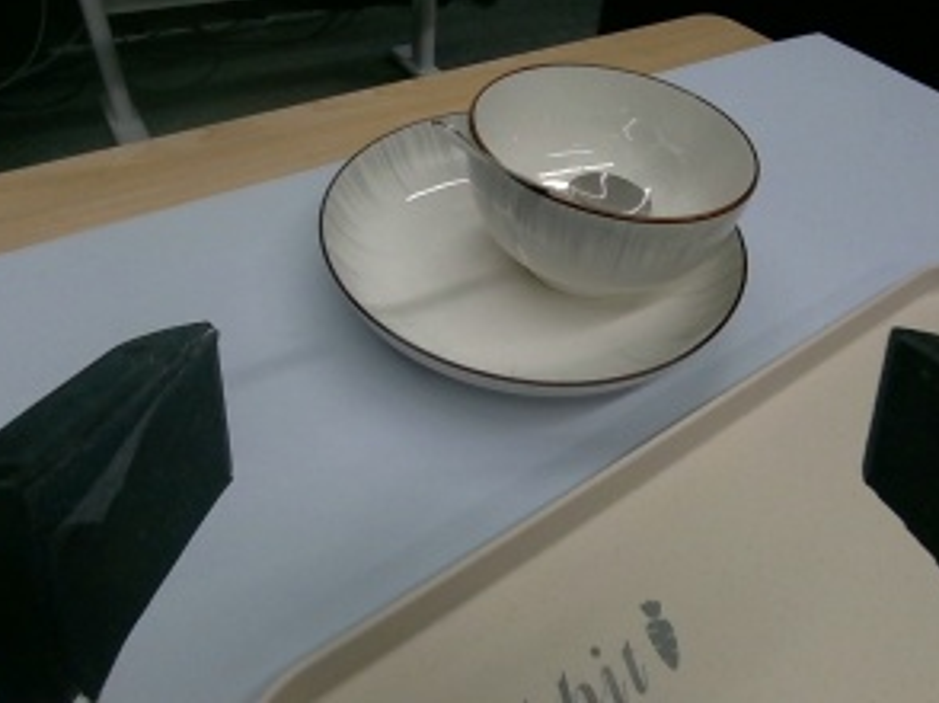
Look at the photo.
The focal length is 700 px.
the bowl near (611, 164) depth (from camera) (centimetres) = 32.0
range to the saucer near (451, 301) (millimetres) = 293
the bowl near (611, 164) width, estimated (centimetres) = 10.9
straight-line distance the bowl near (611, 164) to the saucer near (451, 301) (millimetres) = 101
